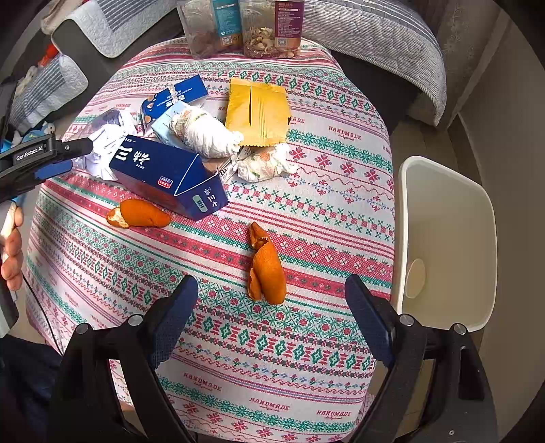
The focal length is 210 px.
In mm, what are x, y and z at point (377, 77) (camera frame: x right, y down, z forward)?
(213, -293, 310)

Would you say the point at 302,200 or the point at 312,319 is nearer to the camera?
the point at 312,319

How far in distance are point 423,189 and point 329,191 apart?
0.599ft

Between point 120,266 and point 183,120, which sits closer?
point 183,120

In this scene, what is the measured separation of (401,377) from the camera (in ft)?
0.139

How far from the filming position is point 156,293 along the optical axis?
0.182 metres

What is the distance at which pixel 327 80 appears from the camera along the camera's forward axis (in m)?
0.236

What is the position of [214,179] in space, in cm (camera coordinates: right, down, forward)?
(-4.6, -3.4, 15.7)

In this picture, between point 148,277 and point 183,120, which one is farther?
point 148,277

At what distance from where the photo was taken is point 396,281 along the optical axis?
0.181 metres

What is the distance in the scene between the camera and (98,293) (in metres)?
0.179

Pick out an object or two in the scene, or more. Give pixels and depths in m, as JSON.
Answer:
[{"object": "small blue box", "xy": [174, 99], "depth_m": 0.224}, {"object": "white bin", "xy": [446, 239], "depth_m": 0.308}, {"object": "gold wrapper", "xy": [257, 112], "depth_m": 0.188}, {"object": "dark blue carton", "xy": [167, 174], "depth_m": 0.153}, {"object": "orange peel", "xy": [267, 269], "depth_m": 0.168}]

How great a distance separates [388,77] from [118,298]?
0.563 metres

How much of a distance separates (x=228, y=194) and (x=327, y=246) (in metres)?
0.111

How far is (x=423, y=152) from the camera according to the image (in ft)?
1.721

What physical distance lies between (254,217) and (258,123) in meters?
0.090

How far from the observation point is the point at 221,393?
0.155 metres

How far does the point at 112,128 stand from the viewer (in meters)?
0.164
